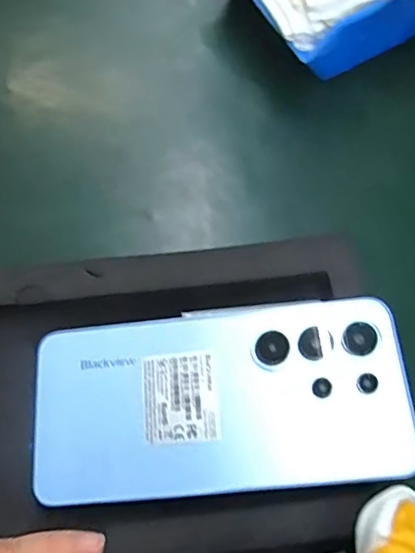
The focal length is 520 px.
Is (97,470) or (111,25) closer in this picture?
(97,470)

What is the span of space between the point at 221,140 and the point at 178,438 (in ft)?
0.60

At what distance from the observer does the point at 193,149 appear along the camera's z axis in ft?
1.07

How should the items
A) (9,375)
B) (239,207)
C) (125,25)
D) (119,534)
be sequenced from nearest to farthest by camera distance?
1. (119,534)
2. (9,375)
3. (239,207)
4. (125,25)

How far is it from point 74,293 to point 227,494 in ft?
0.38

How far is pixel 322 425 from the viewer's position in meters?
0.24

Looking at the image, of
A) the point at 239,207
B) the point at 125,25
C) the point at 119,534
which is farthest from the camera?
the point at 125,25

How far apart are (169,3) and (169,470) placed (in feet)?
1.01

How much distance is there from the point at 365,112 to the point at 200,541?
0.26 meters

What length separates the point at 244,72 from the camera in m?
0.34

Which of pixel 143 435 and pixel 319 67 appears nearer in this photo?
pixel 143 435

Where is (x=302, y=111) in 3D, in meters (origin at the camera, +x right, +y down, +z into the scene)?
(0.062, -0.107, 0.333)

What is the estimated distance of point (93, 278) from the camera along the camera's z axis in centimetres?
26.1

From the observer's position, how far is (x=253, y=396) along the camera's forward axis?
0.24m

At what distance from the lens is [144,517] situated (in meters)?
0.23

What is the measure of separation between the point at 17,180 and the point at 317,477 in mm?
228

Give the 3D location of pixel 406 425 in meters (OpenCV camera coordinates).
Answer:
(0.086, 0.064, 0.236)

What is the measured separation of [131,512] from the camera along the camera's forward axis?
23.4cm

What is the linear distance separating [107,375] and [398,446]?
0.439 ft

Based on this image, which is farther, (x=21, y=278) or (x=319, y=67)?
(x=319, y=67)

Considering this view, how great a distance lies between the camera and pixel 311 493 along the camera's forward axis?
0.23m

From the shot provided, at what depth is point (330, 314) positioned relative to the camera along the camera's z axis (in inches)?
9.79

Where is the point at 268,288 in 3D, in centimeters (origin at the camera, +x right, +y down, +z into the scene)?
(3.1, 0.6, 26.6)
